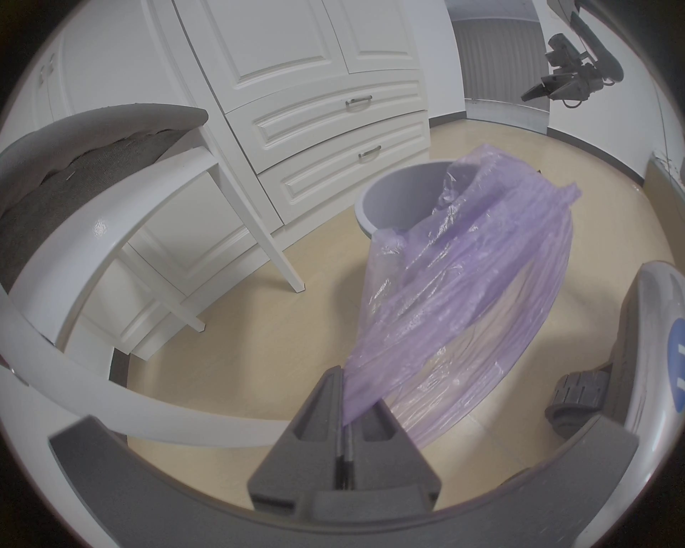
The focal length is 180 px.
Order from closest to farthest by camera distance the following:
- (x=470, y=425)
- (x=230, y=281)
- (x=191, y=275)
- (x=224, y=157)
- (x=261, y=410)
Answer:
(x=470, y=425)
(x=261, y=410)
(x=224, y=157)
(x=191, y=275)
(x=230, y=281)

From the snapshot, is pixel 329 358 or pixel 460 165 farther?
pixel 329 358

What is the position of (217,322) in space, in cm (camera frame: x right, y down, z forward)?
(-39.4, 15.0, 50.7)

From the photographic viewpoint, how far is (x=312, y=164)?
1.715 ft

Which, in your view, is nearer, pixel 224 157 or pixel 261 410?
pixel 261 410

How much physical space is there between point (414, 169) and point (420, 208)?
0.070m

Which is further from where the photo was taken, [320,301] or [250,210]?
[320,301]

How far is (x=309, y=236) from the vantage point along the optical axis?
2.127ft

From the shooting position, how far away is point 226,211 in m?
0.454

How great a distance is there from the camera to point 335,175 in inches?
23.16

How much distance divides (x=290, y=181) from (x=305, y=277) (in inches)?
11.70

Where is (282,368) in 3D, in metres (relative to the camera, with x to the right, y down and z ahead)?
(-0.129, 0.203, 0.363)

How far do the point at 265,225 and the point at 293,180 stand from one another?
164 mm

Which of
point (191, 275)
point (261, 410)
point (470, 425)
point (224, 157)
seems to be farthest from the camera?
point (191, 275)

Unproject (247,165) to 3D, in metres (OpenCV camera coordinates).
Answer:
(-0.254, -0.295, 0.420)

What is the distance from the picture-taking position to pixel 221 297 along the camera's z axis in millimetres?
577

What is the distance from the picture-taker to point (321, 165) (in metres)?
0.540

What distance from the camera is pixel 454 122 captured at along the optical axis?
4.632 feet

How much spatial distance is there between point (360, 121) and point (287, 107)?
25.6 cm

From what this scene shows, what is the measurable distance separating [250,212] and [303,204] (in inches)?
11.59

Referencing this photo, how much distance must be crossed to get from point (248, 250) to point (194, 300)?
258 millimetres

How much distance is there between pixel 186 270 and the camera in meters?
0.457

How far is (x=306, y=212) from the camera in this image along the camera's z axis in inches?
23.63
